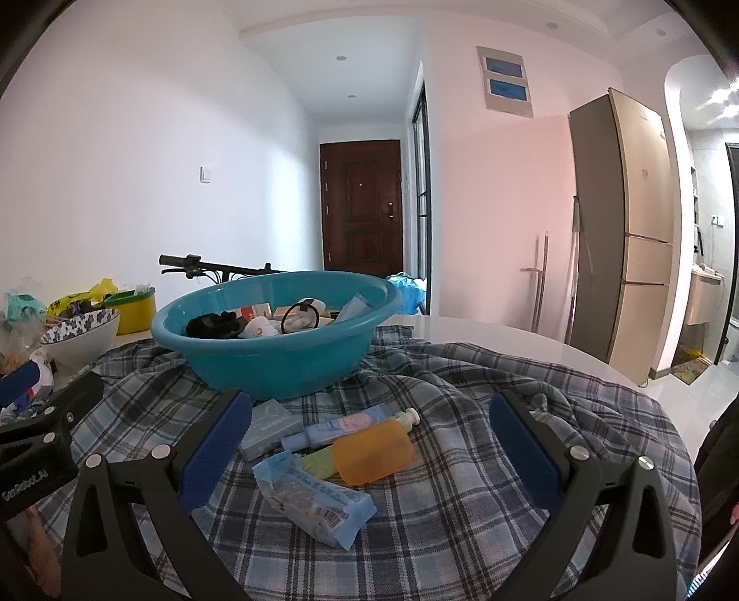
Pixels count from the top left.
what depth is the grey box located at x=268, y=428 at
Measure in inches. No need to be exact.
Around 9 inches
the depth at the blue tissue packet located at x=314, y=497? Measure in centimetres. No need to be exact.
Around 15 centimetres
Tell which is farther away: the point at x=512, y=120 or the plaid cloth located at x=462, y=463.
The point at x=512, y=120
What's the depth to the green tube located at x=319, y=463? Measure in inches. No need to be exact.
Around 8 inches
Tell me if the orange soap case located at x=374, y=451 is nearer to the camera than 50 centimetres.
Yep
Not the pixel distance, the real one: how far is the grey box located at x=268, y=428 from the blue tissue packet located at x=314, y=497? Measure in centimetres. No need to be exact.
Around 10 centimetres
